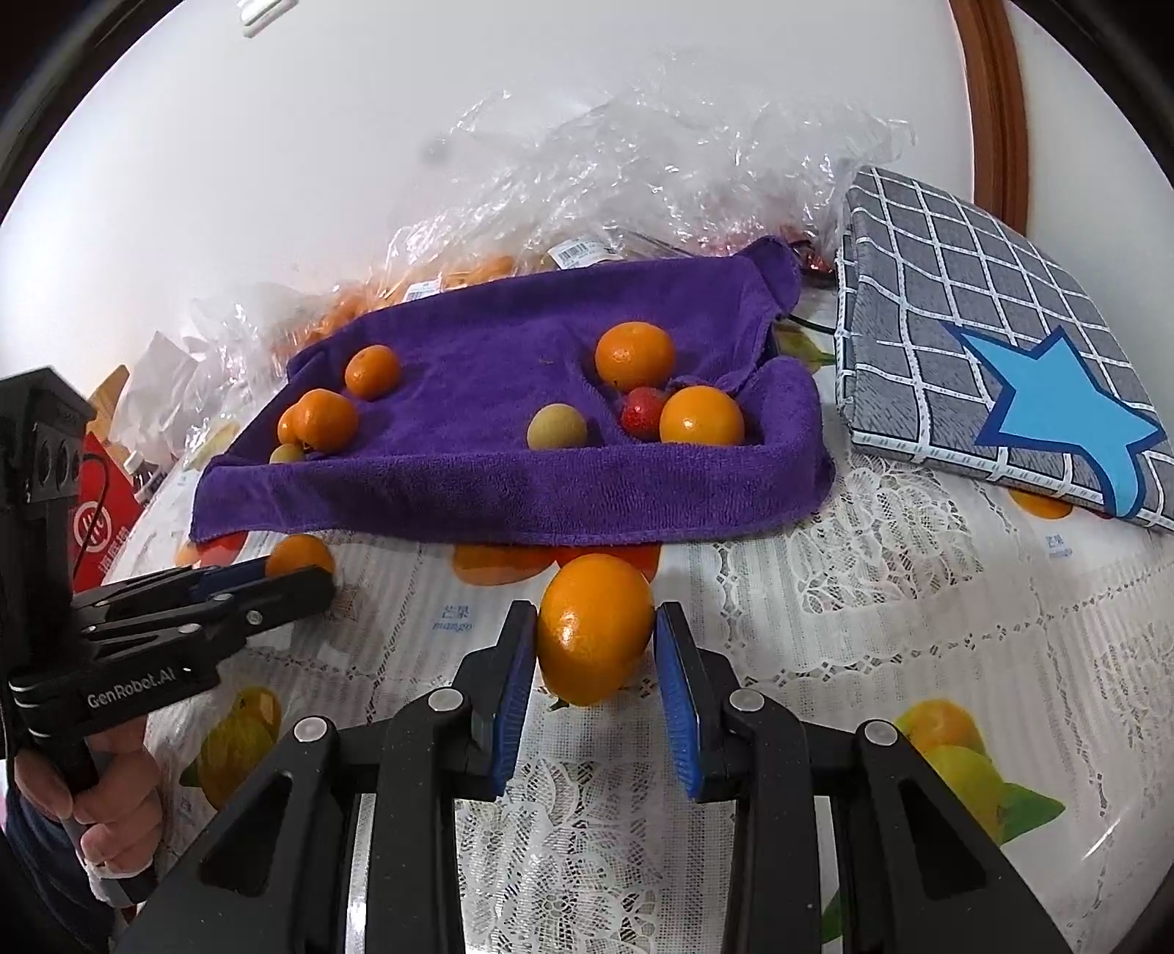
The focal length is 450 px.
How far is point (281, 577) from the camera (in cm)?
13.7
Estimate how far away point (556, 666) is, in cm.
10.7
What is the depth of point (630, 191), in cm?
31.6
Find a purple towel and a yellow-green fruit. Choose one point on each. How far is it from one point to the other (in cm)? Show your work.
Purple towel: at (442, 465), depth ≈ 16.0 cm
Yellow-green fruit: at (556, 428), depth ≈ 18.6 cm
Difference across the image ≈ 4.4 cm
Depth difference = 18.6 - 16.0 = 2.6 cm
Total distance = √(difference across the image² + depth difference²) = √(4.4² + 2.6²) = 5.1 cm
